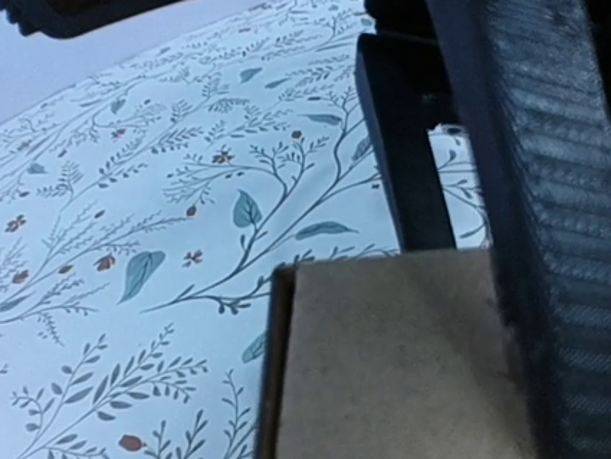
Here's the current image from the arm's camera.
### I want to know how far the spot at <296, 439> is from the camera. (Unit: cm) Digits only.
4.1

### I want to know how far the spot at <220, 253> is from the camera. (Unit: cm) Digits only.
22.3

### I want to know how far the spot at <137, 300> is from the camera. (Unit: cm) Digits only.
20.9

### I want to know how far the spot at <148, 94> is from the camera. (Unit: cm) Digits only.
39.9

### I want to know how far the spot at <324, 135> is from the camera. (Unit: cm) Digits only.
29.0

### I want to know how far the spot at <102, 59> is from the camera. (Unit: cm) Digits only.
48.8

